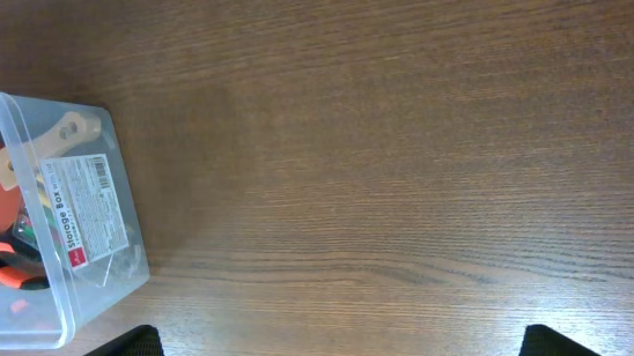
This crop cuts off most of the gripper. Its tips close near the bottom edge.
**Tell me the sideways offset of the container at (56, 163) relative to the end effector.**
Should be 0.200 m to the left.

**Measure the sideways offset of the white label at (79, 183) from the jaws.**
From here, 0.196 m to the left.

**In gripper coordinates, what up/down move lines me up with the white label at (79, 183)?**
You'd move 0.030 m down.

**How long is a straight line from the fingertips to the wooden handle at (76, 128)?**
Roughly 0.296 m.

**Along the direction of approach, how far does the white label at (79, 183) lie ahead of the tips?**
Still 0.190 m.

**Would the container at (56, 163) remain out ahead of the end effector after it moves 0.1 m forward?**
Yep

